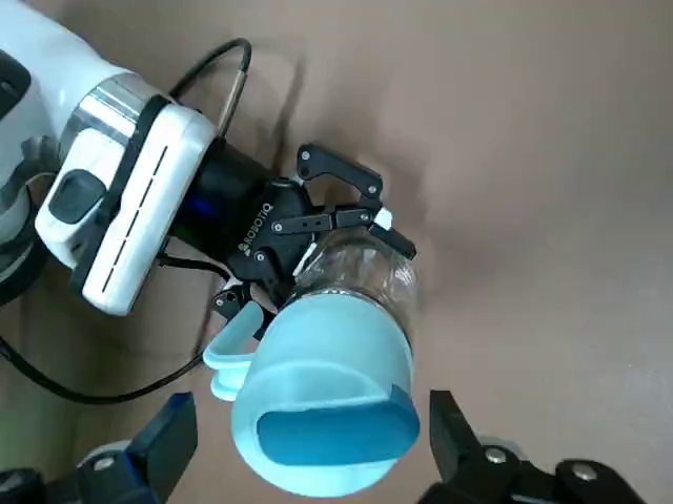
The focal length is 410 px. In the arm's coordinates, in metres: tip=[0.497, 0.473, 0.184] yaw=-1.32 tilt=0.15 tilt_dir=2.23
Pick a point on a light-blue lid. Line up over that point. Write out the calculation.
Light-blue lid: at (321, 404)
Spot straight below the gripper: (315, 396)
Error right in the image ≈ 0.007 m
Error up in the image ≈ 0.013 m
Image right, in the arm's axes = (cos(yaw), sin(yaw)) = (cos(-1.32), sin(-1.32)) = (0.248, -0.969)
Image up, in the arm's axes = (-sin(yaw), cos(yaw)) = (0.969, 0.248)
Move = error right × image right + error up × image up = 0.007 × (0.248, -0.969) + 0.013 × (0.969, 0.248) = (0.014, -0.004) m
Goal = tip + move = (0.497, 0.473) + (0.014, -0.004) = (0.511, 0.469) m
Distance to move = √(0.014² + (-0.004)²) = 0.015 m
Lined up already (within 0.02 m)? 0.015 < 0.02, so yes
